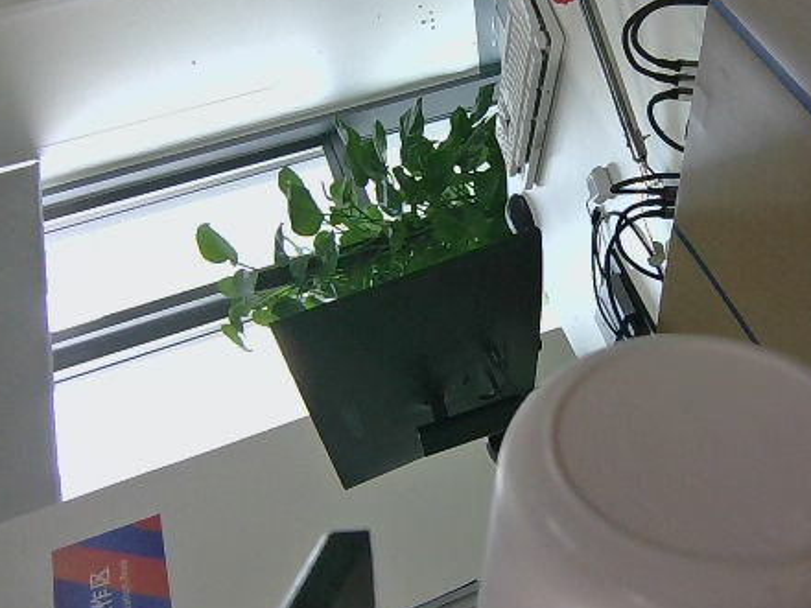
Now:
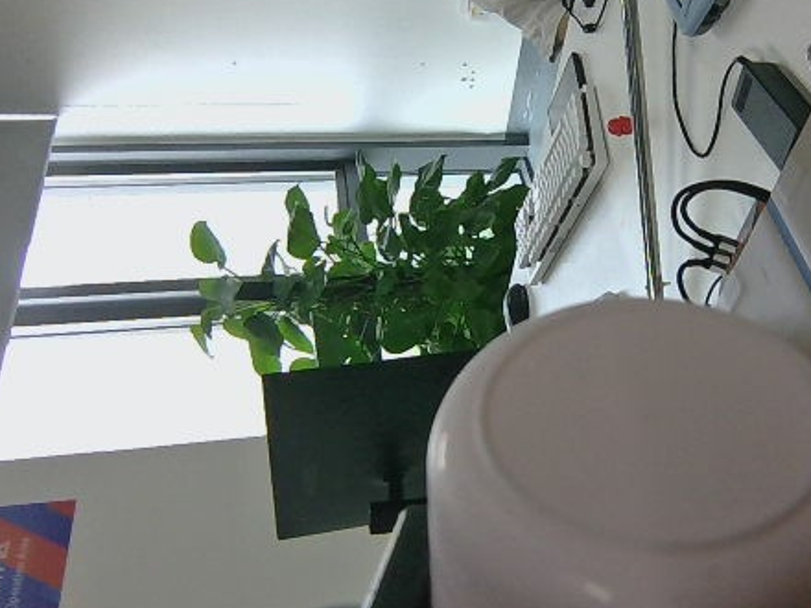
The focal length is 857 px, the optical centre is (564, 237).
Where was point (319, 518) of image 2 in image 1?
[373, 460]
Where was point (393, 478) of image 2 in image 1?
[434, 399]
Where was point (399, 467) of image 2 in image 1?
[438, 387]
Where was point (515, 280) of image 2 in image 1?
[511, 192]
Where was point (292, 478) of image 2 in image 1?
[335, 422]
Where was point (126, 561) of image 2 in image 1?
[220, 557]
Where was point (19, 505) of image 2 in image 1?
[105, 531]
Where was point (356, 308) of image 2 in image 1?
[375, 270]
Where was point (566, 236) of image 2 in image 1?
[546, 129]
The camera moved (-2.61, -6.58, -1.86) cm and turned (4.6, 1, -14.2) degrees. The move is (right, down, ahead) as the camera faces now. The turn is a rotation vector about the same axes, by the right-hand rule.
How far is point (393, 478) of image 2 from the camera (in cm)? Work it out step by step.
Same point in image 1: (434, 399)
Lens distortion: small
With the camera's turn undone = (434, 399) rotated by (-4.6, -1, 14.2) degrees = (371, 432)
Parallax in y = 432 − 478 = -46 px
Pixels from centre = 432 − 237 = 195 px
Depth = (focal length × move down − pixels from centre × move ahead) ÷ parallax = (857 × (-6.58) − 195 × (-1.86)) ÷ (-46) = (-5639.06 − (-362.7)) ÷ (-46) = -5276.36 ÷ (-46) = 114.7 cm
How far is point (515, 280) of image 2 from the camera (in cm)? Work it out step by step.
Same point in image 1: (511, 192)
Lens distortion: small
With the camera's turn undone = (511, 192) rotated by (-4.6, -1, 14.2) degrees = (500, 247)
Parallax in y = 247 − 280 = -33 px
Pixels from centre = 247 − 237 = 10 px
Depth = (focal length × move down − pixels from centre × move ahead) ÷ parallax = (857 × (-6.58) − 10 × (-1.86)) ÷ (-33) = (-5639.06 − (-18.6)) ÷ (-33) = -5620.46 ÷ (-33) = 170.3 cm
